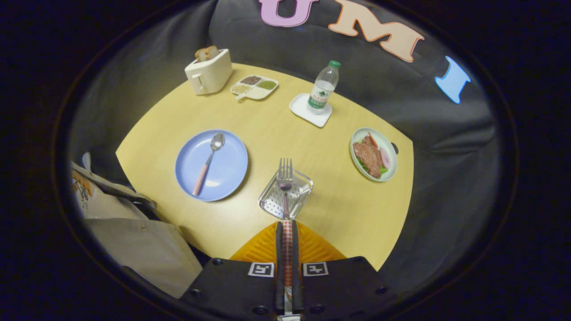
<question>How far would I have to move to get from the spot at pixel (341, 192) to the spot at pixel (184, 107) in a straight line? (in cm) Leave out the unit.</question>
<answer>65</answer>
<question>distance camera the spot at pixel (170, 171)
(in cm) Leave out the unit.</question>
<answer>34</answer>
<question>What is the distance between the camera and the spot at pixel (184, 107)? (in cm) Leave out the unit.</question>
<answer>42</answer>
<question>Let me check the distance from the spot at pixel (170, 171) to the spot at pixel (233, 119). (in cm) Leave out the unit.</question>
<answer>28</answer>
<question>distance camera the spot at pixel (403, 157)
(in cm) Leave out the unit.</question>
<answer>45</answer>
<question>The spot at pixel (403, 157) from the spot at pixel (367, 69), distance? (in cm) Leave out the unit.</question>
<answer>42</answer>
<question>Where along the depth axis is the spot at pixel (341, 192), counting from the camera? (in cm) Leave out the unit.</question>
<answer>37</answer>
